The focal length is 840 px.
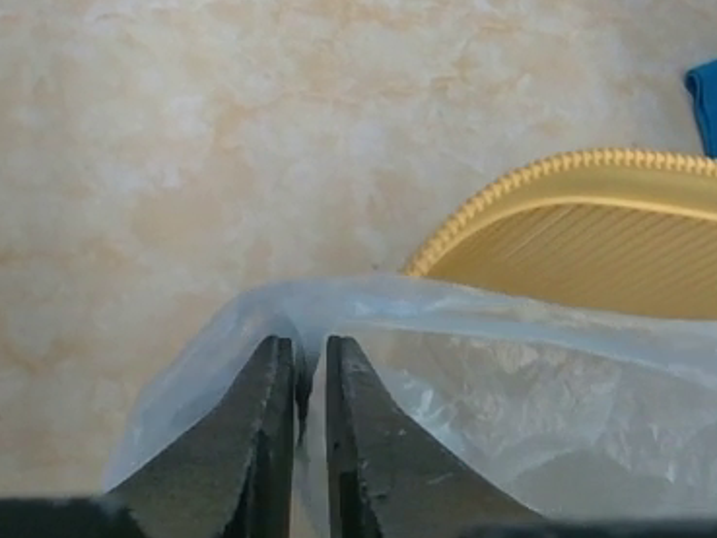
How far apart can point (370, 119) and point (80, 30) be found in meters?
0.185

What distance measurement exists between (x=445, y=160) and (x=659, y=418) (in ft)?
1.194

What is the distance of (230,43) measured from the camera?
20.32 inches

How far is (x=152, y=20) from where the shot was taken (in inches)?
19.82

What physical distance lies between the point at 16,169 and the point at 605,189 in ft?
1.131

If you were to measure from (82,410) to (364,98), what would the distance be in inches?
10.20

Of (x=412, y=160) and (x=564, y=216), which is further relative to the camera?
(x=412, y=160)

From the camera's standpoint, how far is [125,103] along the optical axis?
1.579ft

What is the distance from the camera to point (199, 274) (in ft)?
1.530

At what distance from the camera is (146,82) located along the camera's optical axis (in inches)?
19.28

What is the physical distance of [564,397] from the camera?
0.622 ft

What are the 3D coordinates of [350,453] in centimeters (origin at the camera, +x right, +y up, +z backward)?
(-0.1, -2.1, -9.5)

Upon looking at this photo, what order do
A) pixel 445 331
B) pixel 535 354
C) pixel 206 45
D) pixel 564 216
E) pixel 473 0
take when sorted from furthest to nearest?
pixel 473 0 → pixel 206 45 → pixel 564 216 → pixel 535 354 → pixel 445 331

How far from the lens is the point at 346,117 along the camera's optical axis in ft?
1.736

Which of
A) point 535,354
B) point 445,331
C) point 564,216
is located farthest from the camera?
point 564,216

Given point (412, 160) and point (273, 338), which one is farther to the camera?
point (412, 160)

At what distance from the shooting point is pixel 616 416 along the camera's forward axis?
0.194m

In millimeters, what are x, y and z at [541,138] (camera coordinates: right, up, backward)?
(123, 89, -576)

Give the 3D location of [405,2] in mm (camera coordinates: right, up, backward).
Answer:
(31, 182, -572)

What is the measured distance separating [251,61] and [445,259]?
1.166 ft

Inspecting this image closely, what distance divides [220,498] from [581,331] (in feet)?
0.390

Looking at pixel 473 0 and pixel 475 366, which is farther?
pixel 473 0

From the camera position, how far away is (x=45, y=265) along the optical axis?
0.439 meters
